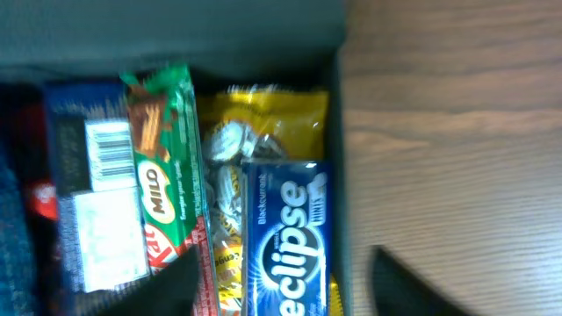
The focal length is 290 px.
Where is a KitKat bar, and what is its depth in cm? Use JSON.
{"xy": [161, 100], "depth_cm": 12.4}
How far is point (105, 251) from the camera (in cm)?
12.5
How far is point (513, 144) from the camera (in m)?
0.20
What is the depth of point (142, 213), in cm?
12.9
